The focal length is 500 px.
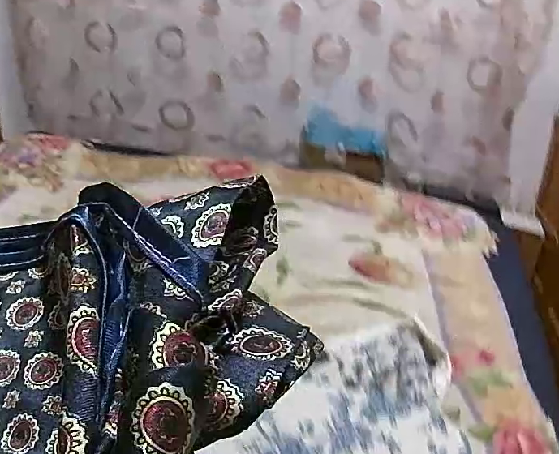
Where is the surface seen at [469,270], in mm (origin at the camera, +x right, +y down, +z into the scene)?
(460, 84, 1158)

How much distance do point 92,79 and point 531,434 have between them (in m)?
2.043

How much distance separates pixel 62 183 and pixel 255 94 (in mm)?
976

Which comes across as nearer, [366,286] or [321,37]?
[366,286]

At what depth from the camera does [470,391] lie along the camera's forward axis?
78.0 centimetres

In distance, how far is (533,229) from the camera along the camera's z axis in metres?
1.890

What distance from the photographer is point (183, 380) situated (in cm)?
9.7

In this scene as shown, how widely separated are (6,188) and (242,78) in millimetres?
1104

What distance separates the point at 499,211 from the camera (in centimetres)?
200.8

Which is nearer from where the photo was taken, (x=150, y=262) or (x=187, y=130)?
(x=150, y=262)

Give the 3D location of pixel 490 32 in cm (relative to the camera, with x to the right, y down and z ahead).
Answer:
(84.8, -75.5, 173.9)

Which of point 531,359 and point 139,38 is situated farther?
point 139,38

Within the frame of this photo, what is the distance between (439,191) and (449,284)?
1013 mm

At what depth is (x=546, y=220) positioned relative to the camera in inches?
72.26

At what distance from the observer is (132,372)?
9.8cm

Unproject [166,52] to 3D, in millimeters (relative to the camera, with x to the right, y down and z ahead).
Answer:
(-420, -727, 1966)

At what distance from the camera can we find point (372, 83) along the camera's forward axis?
6.280 feet

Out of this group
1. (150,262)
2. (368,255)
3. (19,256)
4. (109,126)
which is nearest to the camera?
(150,262)

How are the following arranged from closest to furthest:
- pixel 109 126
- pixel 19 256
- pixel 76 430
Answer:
1. pixel 76 430
2. pixel 19 256
3. pixel 109 126

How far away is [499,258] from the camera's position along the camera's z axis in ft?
4.203

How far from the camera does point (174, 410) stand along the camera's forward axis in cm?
9.3

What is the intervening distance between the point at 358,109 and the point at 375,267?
3.375ft
